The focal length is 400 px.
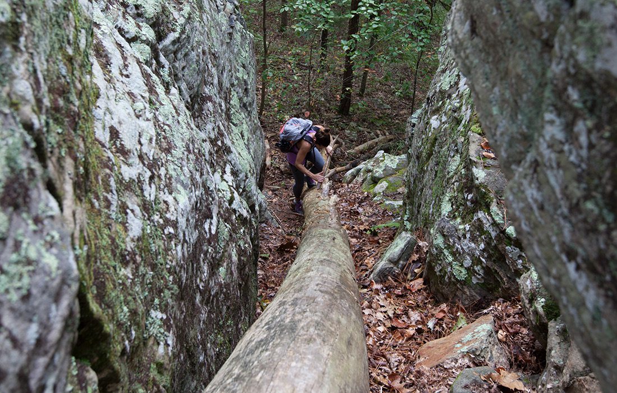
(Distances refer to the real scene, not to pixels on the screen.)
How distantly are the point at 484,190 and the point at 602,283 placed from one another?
3.62 metres

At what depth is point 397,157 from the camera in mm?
9812

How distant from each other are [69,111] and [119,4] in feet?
8.94

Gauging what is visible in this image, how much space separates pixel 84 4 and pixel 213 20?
4.66m

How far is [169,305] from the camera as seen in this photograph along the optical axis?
267 centimetres

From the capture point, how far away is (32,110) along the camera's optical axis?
4.29 feet

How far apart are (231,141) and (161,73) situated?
1.91m

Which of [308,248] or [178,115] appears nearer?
[178,115]

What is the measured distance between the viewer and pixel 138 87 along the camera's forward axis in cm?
325

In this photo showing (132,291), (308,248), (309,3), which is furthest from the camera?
(309,3)

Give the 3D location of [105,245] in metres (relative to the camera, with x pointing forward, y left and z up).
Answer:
(2.08, 1.06, -0.25)

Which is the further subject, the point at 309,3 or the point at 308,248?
the point at 309,3

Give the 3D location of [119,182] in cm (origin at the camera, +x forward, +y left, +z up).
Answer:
(245, 116, 9)

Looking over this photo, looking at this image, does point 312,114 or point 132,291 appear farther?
point 312,114

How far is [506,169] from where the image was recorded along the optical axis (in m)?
1.35

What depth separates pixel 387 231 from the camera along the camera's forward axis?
7199 millimetres

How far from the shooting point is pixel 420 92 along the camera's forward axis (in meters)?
16.0

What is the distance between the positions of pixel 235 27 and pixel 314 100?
21.7 ft

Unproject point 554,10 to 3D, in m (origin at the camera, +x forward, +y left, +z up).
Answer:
(1.05, -0.65, 0.49)

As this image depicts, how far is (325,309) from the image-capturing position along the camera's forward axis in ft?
10.6

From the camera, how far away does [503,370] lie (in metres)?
3.18

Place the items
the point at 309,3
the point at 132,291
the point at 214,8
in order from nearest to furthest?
the point at 132,291 → the point at 214,8 → the point at 309,3

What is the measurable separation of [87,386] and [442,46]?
7.27 metres
